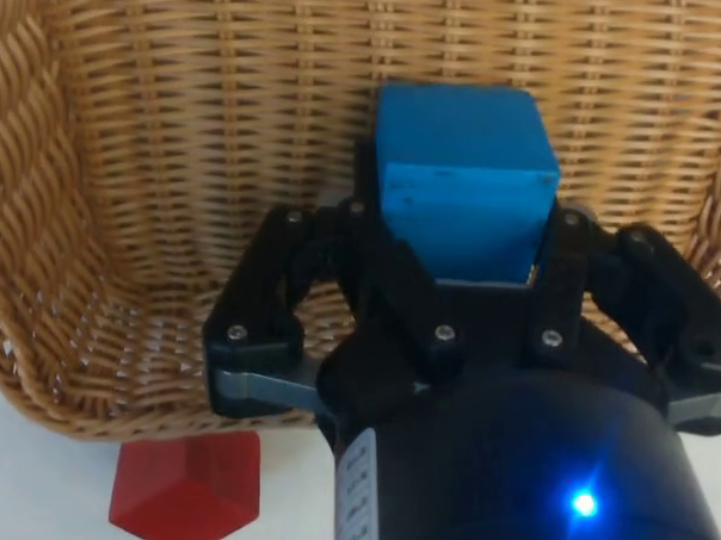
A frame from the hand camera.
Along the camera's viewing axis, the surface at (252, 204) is 27.5 centimetres out.
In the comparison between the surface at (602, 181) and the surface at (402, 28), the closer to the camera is the surface at (402, 28).
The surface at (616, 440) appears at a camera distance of 11.3 centimetres.
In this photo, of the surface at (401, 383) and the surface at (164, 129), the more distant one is the surface at (164, 129).
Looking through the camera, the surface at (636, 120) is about 26.9 centimetres away.
